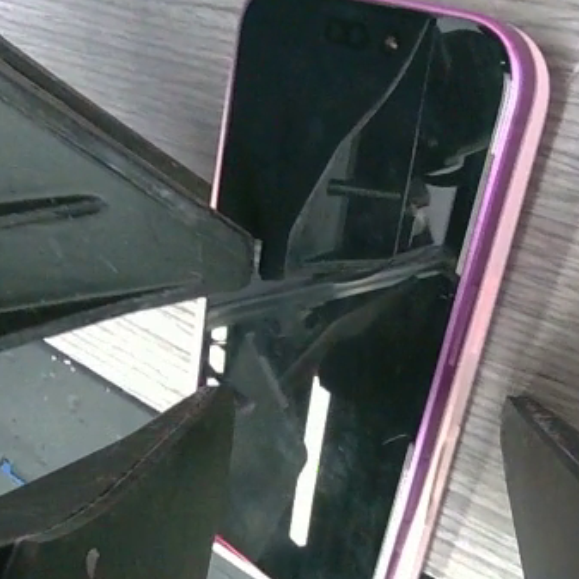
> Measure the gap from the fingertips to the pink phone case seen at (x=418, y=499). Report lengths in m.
0.025 m
